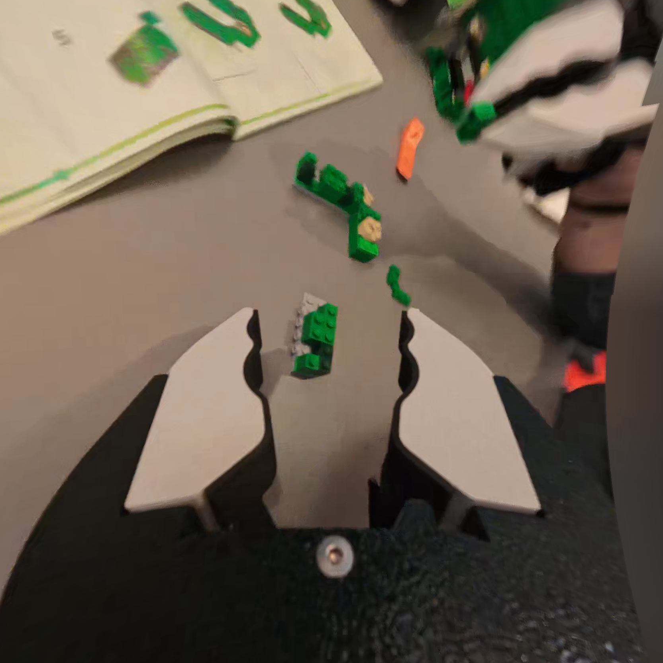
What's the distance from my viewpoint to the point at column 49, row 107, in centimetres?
13 centimetres
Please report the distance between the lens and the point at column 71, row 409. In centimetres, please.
12 centimetres
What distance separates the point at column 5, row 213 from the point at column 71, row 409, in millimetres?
77 millimetres
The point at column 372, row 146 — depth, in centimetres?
27 centimetres
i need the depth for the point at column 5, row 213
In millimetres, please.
120 millimetres
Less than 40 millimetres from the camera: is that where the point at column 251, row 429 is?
No
